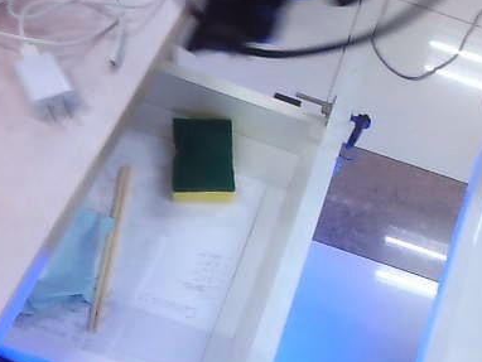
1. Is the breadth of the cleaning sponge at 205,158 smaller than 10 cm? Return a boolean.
True
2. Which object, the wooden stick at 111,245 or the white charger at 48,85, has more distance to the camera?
wooden stick
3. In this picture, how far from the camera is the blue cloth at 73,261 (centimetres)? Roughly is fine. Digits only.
58
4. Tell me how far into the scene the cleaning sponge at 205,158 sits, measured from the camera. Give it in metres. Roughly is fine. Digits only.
0.67
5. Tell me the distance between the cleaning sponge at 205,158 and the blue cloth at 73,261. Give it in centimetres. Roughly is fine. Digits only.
19
